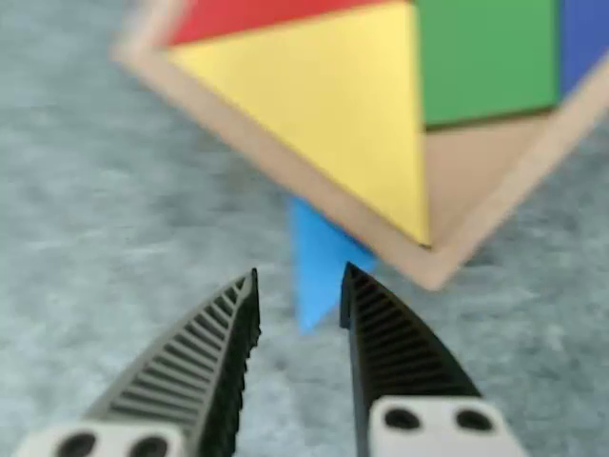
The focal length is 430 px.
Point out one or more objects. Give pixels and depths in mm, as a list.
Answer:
- grey mat (106, 239): 152 mm
- light blue triangle (317, 251): 143 mm

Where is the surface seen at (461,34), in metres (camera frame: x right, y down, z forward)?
(0.043, -0.053, 0.116)

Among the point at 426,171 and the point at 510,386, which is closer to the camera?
the point at 426,171

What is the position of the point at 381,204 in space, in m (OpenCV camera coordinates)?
(0.023, -0.008, 0.130)

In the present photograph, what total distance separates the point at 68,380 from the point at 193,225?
3.30 inches

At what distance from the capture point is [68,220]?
15.2 cm

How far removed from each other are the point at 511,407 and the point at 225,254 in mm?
112

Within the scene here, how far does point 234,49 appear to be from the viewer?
0.410 ft

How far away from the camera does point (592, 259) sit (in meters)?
0.134

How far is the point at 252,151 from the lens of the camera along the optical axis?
0.433ft

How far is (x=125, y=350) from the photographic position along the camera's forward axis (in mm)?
161

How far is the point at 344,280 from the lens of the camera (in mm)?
123

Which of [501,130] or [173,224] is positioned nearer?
[501,130]

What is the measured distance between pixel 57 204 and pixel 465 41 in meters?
0.141

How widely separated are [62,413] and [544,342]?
18.2 centimetres

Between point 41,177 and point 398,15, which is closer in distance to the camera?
point 398,15

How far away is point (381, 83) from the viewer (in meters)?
0.122

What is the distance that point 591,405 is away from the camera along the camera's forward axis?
14.6cm
